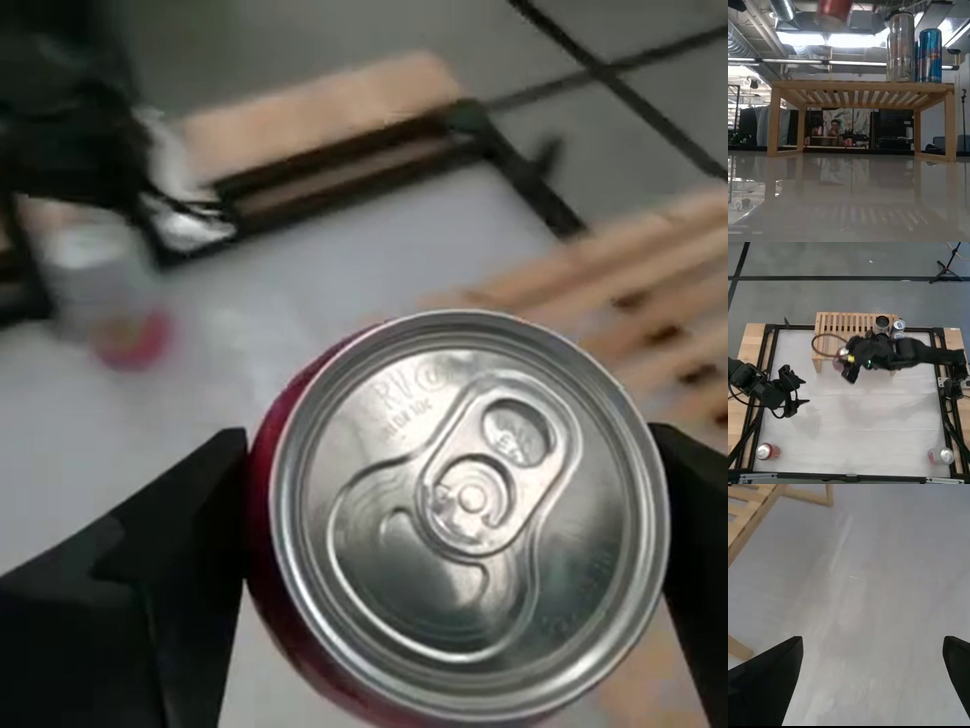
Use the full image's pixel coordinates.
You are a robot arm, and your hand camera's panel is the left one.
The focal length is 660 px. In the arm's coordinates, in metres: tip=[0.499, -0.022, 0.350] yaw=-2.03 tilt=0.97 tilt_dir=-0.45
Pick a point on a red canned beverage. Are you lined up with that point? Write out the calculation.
Red canned beverage: pixel (458, 504)
Going straight down, the gripper lands at: (447, 475)
Offset right in the image ≈ 0.000 m
Offset up in the image ≈ -0.011 m
Image right, in the arm's axes = (cos(yaw), sin(yaw)) = (cos(-2.03), sin(-2.03)) = (-0.443, -0.896)
Image up, in the arm's axes = (-sin(yaw), cos(yaw)) = (0.896, -0.443)
Move = offset right × image right + offset up × image up = 0.000 × (-0.443, -0.896) + (-0.011) × (0.896, -0.443) = (-0.010, 0.005) m
New position = tip + move = (0.499, -0.022) + (-0.010, 0.005) = (0.489, -0.017) m
Distance to move = √((-0.010)² + 0.005²) = 0.011 m
Lined up (within 0.02 m)? 0.011 < 0.02, so yes
